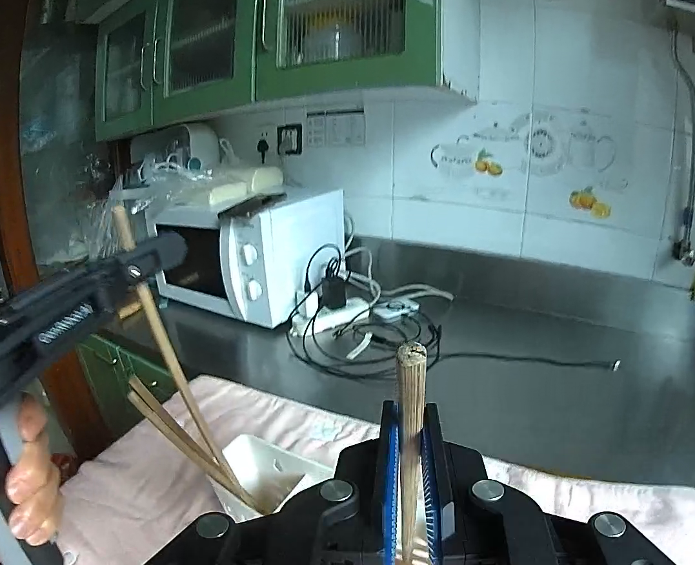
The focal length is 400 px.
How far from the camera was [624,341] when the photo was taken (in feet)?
2.341

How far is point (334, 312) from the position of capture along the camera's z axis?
2.762 ft

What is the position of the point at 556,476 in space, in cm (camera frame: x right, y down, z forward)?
(26.4, 24.9, 41.6)

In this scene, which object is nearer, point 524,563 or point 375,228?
point 524,563

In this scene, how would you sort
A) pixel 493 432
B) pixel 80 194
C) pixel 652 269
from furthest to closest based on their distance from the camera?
pixel 80 194 → pixel 652 269 → pixel 493 432

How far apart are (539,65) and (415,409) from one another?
890 mm

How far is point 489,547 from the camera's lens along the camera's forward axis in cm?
5.7

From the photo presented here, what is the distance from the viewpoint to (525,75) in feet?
2.395

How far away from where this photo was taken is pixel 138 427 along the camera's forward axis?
1.733 feet

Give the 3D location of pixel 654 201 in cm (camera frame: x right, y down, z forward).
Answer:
(66.2, -19.8, 67.0)

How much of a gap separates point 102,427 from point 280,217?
1.109 meters

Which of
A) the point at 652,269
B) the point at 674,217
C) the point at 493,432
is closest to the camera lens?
the point at 493,432

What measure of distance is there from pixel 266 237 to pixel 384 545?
2.369 feet

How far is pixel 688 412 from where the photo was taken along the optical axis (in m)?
0.471

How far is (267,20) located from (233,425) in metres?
0.717

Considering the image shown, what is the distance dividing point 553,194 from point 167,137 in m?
1.078

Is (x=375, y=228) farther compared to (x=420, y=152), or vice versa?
(x=375, y=228)

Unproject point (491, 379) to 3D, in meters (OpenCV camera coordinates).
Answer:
(0.246, 0.166, 0.638)

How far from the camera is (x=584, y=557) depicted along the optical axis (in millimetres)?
49

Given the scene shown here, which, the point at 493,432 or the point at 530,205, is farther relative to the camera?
the point at 530,205

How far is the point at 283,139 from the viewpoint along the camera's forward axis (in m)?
1.083

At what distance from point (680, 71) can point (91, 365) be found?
174.3 centimetres

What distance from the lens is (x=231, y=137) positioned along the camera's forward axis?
1.170 meters
